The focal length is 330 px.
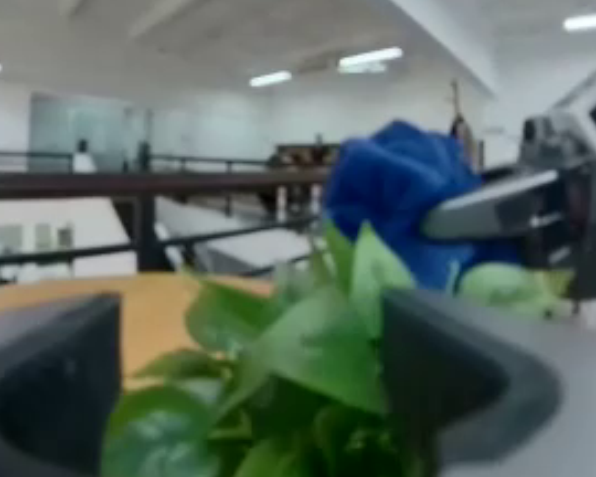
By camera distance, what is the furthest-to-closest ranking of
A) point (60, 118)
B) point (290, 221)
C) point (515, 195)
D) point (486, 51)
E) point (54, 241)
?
point (54, 241) > point (60, 118) > point (486, 51) > point (290, 221) > point (515, 195)

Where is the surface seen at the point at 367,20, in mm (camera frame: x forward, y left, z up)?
(4790, -1296, 3577)

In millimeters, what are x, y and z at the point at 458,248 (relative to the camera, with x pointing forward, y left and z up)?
(222, -107, -10)

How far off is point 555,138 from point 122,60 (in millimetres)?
7052

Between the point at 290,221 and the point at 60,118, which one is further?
the point at 60,118

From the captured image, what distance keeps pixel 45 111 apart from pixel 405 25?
5.986 m

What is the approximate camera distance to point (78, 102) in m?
5.033

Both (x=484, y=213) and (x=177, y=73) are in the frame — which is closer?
(x=484, y=213)

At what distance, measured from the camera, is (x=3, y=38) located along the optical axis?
3.612 m

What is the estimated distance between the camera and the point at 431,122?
5.669 metres

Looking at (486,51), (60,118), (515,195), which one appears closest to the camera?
(515,195)

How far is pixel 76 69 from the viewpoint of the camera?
186.67 inches

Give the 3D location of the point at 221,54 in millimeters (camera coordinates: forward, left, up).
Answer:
(5901, 1527, 3702)

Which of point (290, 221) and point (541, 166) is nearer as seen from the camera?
point (541, 166)

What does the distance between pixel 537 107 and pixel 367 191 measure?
6197mm

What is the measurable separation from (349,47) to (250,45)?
1.962m

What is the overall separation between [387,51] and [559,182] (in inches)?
231.96

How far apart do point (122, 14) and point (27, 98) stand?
2324 millimetres

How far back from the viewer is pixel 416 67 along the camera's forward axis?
5.600 metres

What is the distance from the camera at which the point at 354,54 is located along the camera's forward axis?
18.271 feet

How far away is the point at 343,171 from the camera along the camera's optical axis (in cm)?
23.0

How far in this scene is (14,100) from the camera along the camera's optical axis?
4.154 m

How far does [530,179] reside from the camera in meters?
0.201
